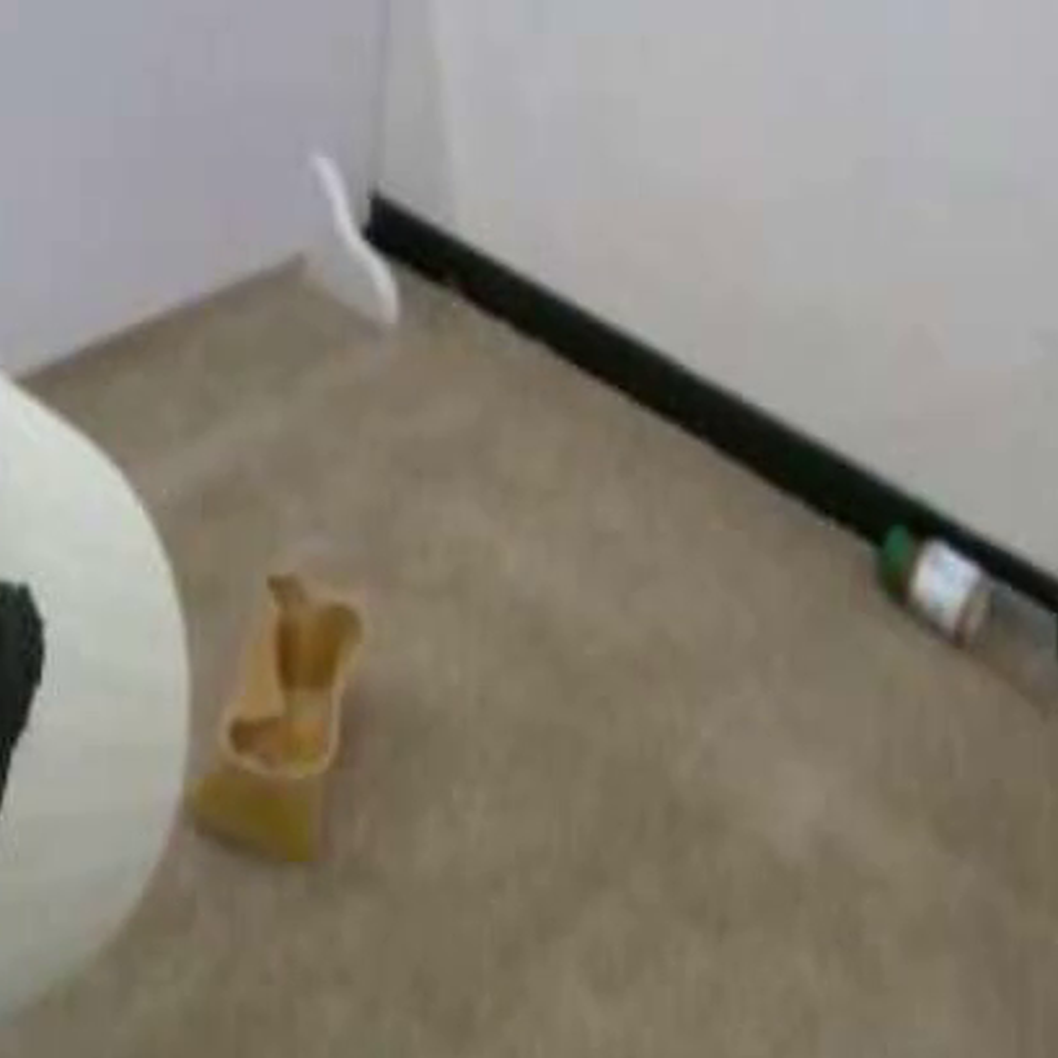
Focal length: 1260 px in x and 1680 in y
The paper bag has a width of 7.5 centimetres.
